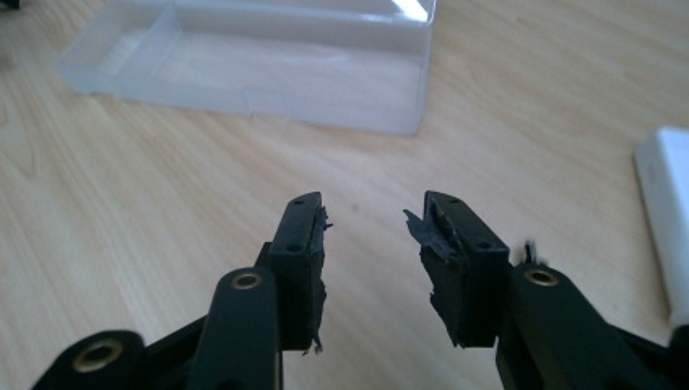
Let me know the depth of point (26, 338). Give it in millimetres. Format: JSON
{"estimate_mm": 143}
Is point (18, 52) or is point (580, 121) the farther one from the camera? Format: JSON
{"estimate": "point (18, 52)"}
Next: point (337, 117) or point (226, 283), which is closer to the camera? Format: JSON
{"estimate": "point (226, 283)"}
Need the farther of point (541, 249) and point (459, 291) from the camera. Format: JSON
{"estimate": "point (541, 249)"}
